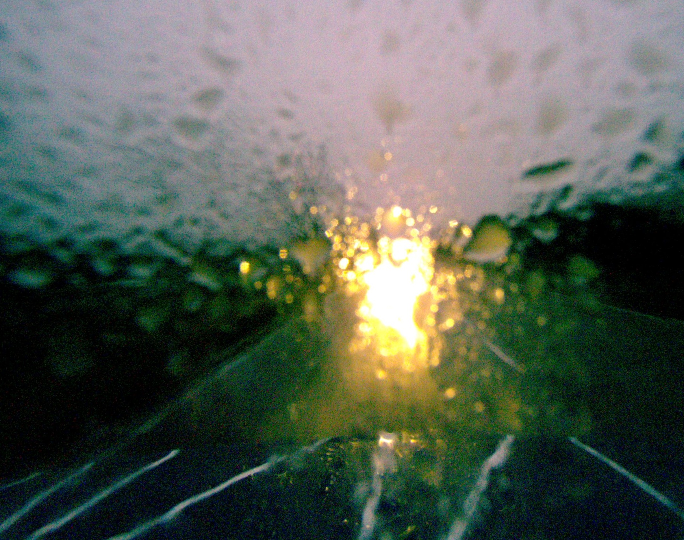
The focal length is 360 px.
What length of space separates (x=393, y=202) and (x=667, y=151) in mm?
20177

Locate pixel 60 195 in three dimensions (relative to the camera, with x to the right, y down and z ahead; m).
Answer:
(-5.75, -1.57, 8.27)

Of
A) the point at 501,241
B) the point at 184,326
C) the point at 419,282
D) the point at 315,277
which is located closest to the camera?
the point at 184,326

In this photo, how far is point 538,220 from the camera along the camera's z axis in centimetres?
2428

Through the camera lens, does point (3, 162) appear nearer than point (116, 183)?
Yes

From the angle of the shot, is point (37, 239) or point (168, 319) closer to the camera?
point (37, 239)

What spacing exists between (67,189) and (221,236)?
6368mm

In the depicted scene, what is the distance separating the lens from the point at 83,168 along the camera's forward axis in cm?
856

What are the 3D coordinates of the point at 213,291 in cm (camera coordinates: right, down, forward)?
(-466, 79, 1424)

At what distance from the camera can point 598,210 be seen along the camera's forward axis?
657 inches

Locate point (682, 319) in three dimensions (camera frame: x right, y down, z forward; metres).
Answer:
(7.41, 1.10, 6.91)

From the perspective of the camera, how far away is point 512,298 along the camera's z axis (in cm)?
1112

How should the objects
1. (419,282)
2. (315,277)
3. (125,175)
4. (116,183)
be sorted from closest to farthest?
(116,183), (125,175), (419,282), (315,277)

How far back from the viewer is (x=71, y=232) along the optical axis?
869 centimetres

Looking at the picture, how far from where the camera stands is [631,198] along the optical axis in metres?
14.7

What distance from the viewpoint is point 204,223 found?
1545 cm

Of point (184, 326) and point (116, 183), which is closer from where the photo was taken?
point (184, 326)

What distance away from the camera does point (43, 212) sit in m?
8.03

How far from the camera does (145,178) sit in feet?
46.2

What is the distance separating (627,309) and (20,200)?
13.6m

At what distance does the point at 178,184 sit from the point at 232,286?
496cm

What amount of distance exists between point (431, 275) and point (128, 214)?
55.2 ft

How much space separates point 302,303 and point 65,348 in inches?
253
